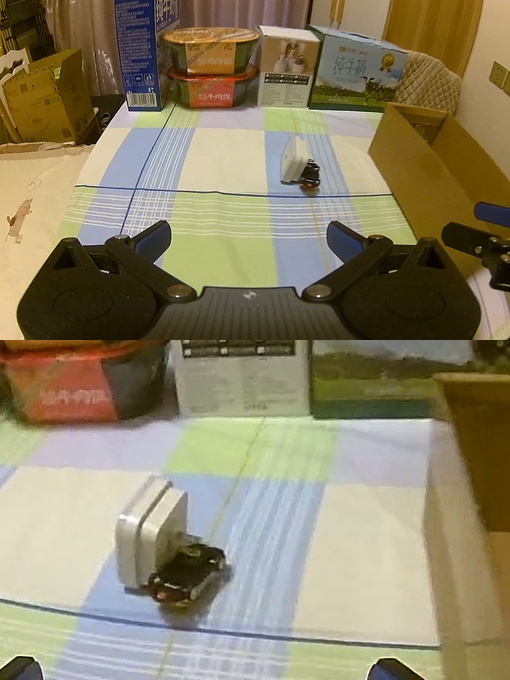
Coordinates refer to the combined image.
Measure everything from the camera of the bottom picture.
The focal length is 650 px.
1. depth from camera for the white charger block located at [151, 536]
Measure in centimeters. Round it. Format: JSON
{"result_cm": 42}
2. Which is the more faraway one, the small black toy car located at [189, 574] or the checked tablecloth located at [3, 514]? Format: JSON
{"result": "checked tablecloth"}
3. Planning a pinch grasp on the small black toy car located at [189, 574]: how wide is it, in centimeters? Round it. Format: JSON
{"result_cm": 4}
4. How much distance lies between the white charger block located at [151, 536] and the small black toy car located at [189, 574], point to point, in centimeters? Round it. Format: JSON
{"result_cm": 4}
